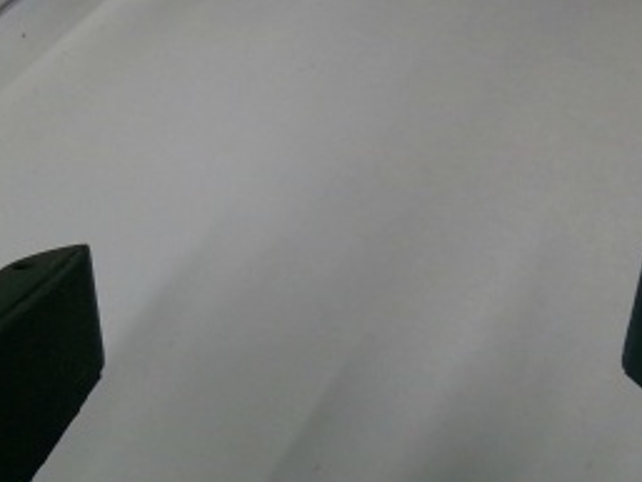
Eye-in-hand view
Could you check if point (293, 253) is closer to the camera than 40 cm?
Yep.

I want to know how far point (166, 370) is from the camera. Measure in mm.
Approximately 153 mm.

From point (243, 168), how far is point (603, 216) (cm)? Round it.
Estimated: 12 cm.

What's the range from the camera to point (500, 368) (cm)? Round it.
About 14 cm from the camera.

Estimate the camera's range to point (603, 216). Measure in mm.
It's roughly 163 mm from the lens.

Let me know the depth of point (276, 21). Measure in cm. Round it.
It's 22 cm away.

